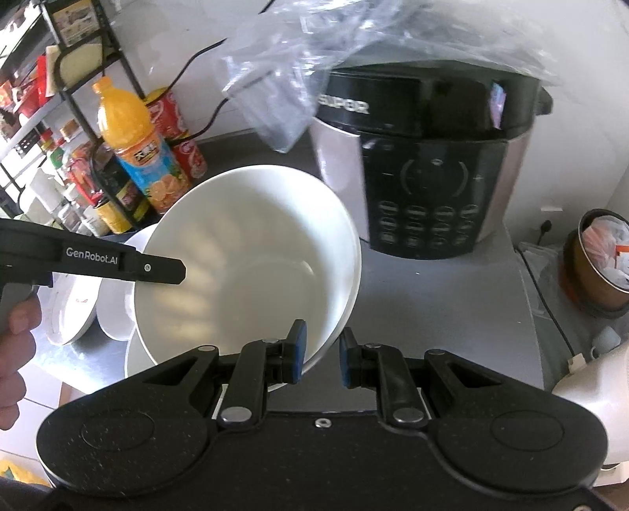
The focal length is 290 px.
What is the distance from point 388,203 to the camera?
25.7 cm

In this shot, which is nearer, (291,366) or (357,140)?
(291,366)

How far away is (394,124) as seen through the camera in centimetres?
18.6

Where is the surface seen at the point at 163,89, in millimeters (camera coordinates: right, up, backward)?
(-285, 306, -398)

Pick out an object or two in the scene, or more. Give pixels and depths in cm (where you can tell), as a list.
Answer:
- pressure cooker [429, 169]: 20.8 cm
- wire rack [59, 78]

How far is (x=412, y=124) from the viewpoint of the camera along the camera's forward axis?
0.597 ft

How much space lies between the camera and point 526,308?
280 mm

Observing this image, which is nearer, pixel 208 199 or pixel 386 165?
pixel 208 199

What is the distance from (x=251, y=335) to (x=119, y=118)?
367mm

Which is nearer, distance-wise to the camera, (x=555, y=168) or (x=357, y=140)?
(x=357, y=140)

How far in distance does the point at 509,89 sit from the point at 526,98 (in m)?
0.026

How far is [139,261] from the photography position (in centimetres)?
14.5

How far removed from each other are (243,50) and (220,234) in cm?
15.2

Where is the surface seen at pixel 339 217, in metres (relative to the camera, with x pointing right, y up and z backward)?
(0.008, 0.022, -0.152)

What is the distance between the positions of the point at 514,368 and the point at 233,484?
31.1 cm

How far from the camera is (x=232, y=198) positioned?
0.184 meters

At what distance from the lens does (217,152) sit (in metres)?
0.536

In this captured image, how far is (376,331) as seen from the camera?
307 mm
